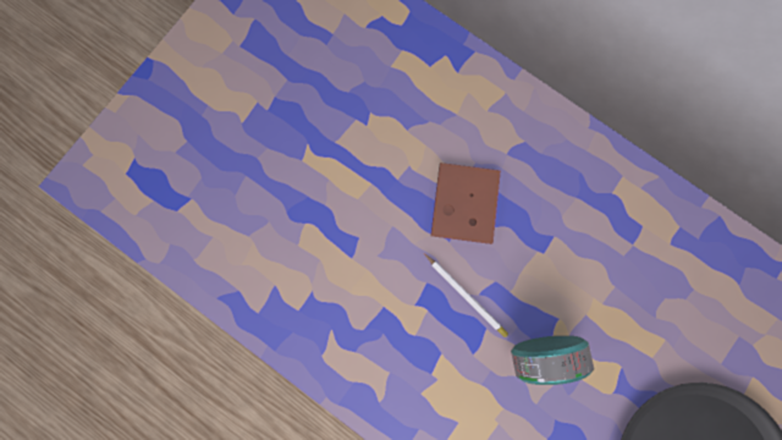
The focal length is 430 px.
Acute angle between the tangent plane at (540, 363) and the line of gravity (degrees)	56
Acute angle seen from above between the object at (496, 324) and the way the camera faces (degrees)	46
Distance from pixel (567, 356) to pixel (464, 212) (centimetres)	20.0
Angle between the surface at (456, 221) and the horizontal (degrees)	1
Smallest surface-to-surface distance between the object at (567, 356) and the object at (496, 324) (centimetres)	1.5
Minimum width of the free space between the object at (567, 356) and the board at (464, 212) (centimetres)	12.3
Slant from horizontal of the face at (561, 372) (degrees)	8
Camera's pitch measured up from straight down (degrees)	7
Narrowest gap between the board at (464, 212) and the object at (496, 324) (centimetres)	2.3
